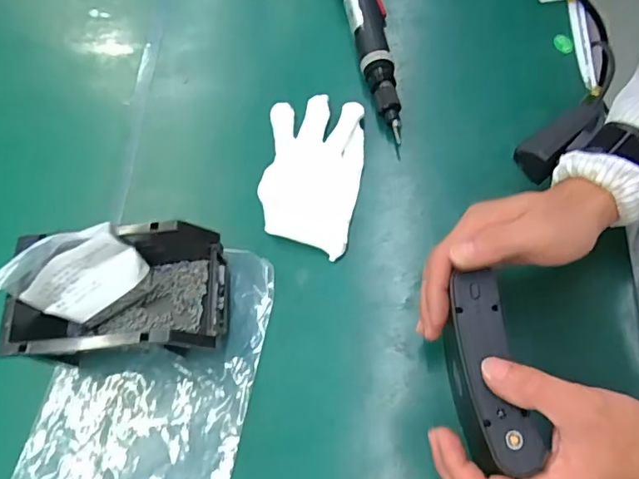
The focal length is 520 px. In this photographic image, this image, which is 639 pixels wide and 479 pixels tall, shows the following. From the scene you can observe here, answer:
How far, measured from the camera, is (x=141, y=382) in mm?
454

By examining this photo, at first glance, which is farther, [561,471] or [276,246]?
[276,246]

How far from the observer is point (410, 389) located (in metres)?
0.414

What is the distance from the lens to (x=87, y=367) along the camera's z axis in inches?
18.38

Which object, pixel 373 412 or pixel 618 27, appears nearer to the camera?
pixel 373 412

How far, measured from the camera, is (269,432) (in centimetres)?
41.5

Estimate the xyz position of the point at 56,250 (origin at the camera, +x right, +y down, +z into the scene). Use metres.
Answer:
(-0.205, 0.009, 0.419)

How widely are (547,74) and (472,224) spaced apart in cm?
26.1

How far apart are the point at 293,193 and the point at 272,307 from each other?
0.107 m

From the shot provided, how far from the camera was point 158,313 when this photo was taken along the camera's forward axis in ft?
1.536

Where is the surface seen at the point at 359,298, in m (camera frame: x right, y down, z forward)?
(0.035, 0.051, 0.453)

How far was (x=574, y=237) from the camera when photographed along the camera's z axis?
1.069 feet

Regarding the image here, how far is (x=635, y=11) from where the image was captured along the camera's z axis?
1.500 m

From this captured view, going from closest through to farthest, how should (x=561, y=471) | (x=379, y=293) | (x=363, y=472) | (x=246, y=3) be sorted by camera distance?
(x=561, y=471) < (x=363, y=472) < (x=379, y=293) < (x=246, y=3)

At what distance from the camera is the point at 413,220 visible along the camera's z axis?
47.0 centimetres

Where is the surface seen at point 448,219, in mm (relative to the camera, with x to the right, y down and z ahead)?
(116, -18, 463)

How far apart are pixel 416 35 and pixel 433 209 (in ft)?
0.670

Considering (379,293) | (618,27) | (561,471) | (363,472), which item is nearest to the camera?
(561,471)

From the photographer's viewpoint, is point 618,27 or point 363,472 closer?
point 363,472

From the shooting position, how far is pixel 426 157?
1.620 feet

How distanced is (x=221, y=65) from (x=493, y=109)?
0.294m

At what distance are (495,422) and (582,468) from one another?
5.0 cm

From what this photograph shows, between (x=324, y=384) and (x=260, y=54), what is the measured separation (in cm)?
36.3
